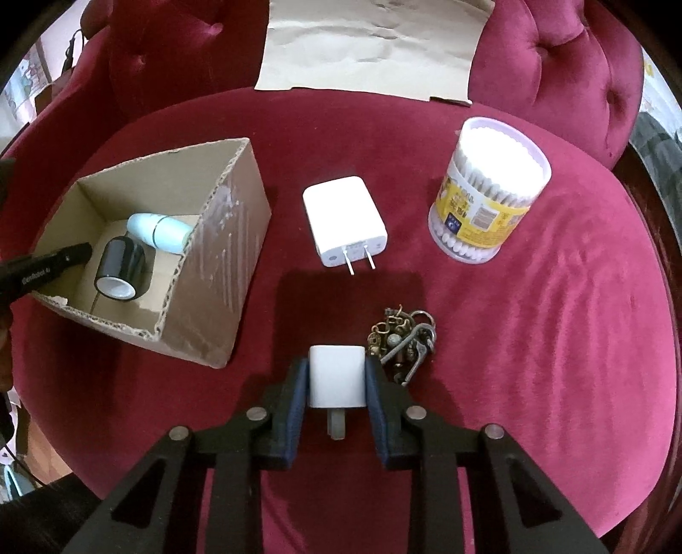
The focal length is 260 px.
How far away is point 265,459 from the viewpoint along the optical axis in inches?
2.45

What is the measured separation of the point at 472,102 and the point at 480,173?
0.304 meters

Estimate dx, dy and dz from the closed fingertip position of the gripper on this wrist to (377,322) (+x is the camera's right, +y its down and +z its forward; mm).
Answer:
(22, -21, 19)

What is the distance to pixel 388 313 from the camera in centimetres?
14.5

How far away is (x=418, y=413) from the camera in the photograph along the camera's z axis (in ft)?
0.249

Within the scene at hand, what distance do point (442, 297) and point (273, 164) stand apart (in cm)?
17.4

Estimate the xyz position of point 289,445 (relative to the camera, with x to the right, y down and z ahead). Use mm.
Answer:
(-14, 44, 67)

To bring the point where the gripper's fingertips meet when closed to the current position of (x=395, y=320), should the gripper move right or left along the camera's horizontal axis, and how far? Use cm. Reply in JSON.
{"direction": "right", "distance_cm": 3.2}

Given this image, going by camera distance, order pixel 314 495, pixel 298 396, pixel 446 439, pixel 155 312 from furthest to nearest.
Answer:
pixel 155 312 > pixel 314 495 > pixel 298 396 > pixel 446 439

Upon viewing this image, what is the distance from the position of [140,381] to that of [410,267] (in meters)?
0.197

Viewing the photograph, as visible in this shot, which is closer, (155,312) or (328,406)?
(328,406)

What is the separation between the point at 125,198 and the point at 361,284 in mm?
216

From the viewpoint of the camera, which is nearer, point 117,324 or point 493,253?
point 117,324

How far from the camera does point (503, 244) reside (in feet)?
0.544

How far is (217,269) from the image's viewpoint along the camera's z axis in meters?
0.113

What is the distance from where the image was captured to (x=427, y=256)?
16.4 centimetres

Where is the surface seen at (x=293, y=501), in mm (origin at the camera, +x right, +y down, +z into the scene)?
(-23, 113, 110)

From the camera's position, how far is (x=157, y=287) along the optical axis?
157 mm

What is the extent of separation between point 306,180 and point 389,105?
0.540 feet

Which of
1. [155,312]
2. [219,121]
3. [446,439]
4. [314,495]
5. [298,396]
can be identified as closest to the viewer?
[446,439]

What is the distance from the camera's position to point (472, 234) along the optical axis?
13.6 cm

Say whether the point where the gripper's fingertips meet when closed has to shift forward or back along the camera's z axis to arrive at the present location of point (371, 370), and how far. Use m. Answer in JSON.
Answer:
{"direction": "back", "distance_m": 0.024}

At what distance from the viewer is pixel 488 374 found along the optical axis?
0.133 metres

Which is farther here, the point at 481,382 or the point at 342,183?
the point at 342,183

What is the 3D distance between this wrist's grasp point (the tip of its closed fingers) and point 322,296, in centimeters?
4.6

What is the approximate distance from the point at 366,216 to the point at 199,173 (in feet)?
0.374

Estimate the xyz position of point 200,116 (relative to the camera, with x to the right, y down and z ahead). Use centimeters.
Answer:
(-18.8, -25.1, 26.5)
